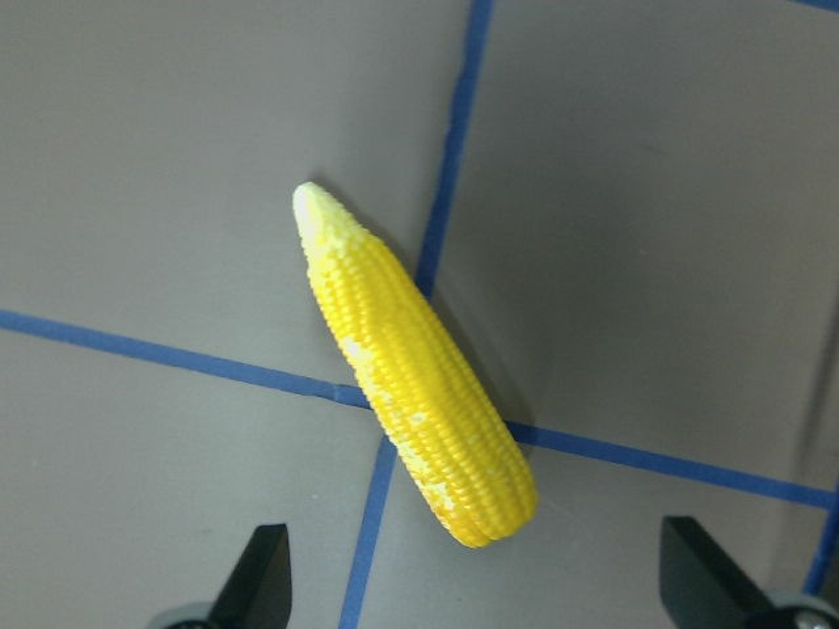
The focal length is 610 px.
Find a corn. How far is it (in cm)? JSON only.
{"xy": [462, 457], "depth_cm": 26.9}
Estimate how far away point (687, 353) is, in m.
0.311
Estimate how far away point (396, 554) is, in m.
0.327
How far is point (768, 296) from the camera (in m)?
0.307
